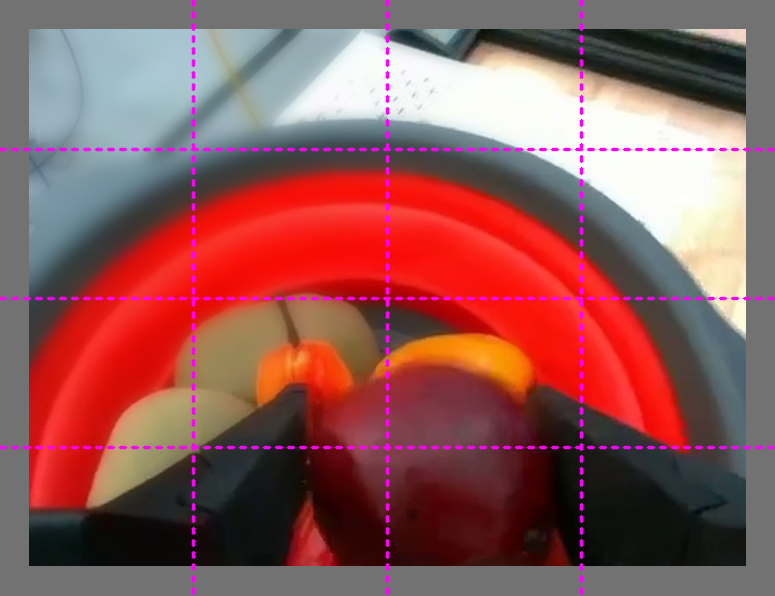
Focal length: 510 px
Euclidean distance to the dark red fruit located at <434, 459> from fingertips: 3.0 cm
